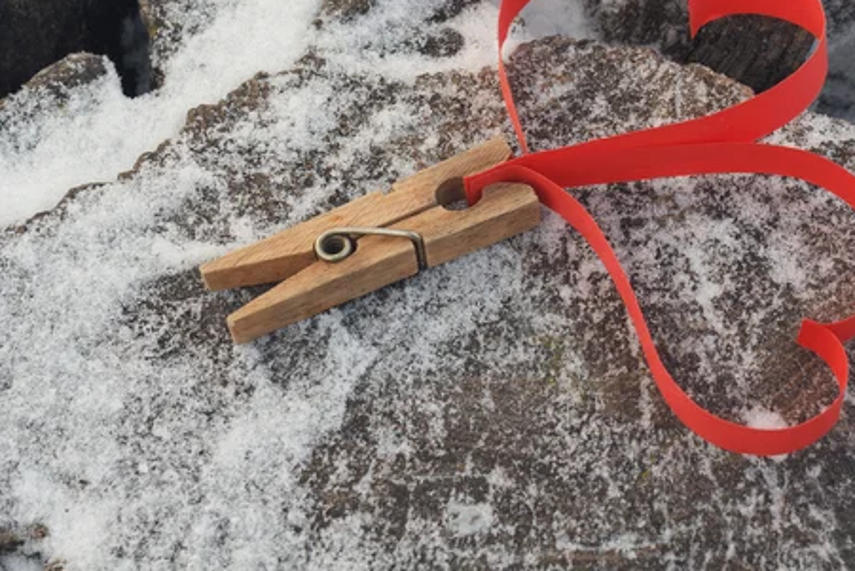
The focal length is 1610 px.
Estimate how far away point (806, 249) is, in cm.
34.1
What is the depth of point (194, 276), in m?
0.334
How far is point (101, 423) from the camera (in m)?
0.319
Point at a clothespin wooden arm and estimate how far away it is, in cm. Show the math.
Location: (351, 213)
Endpoints: (207, 285), (507, 148)
Size in the image = √((507 - 207)² + (285 - 148)²) = 330 px
Physical size ≈ 6.8 cm
Depth = focal length × physical size / size in the image = 1610 × 6.8 / 330 = 33.2 cm
